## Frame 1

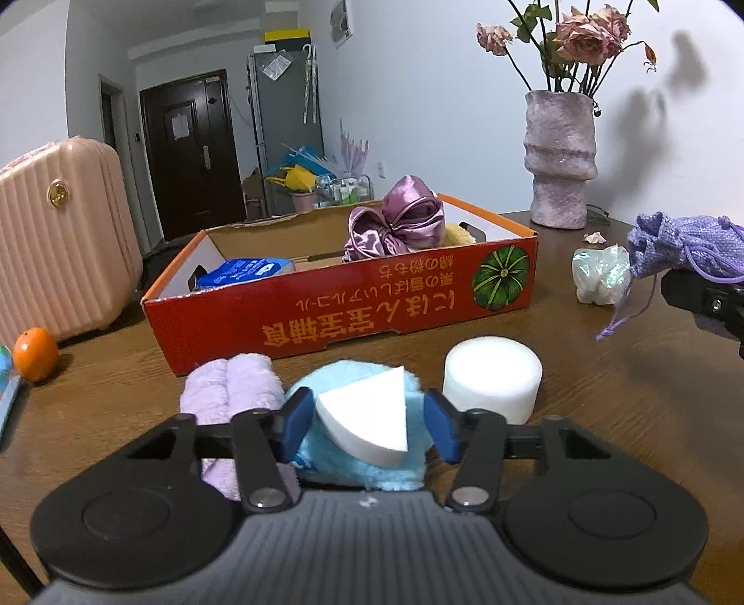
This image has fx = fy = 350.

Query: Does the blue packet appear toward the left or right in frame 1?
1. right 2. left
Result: 2.
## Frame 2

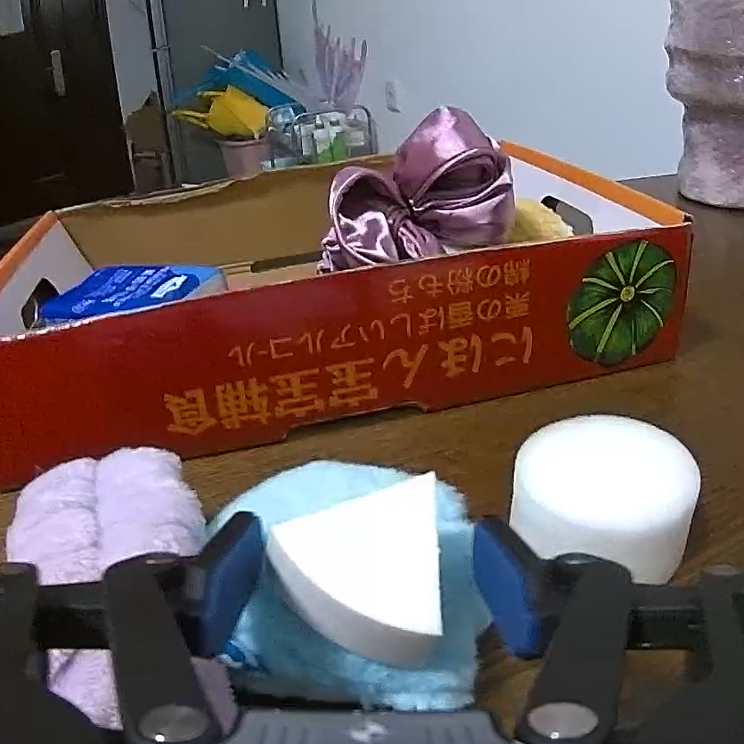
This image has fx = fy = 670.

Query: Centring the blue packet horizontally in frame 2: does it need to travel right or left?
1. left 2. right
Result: 2.
